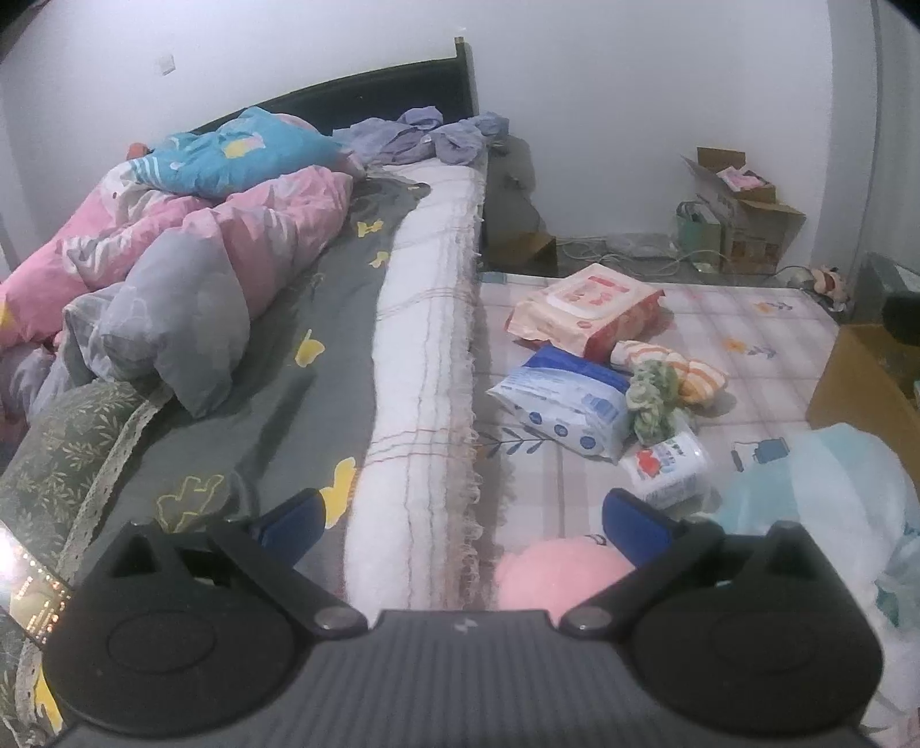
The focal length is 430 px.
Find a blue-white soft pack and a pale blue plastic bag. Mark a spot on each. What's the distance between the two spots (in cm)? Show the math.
Blue-white soft pack: at (567, 406), depth ≈ 37.2 cm
Pale blue plastic bag: at (828, 495), depth ≈ 20.4 cm
Gap across the image ≈ 16.1 cm
Depth gap = 37.2 - 20.4 = 16.8 cm
Distance = √(gap across the image² + depth gap²) = √(16.1² + 16.8²) = 23.3 cm
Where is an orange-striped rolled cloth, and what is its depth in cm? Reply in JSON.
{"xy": [685, 369], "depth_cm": 39.5}
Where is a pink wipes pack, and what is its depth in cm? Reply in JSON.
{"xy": [587, 305], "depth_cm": 47.6}
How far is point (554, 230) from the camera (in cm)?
190.1
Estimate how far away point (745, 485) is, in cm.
29.9
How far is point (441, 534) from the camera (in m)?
0.278
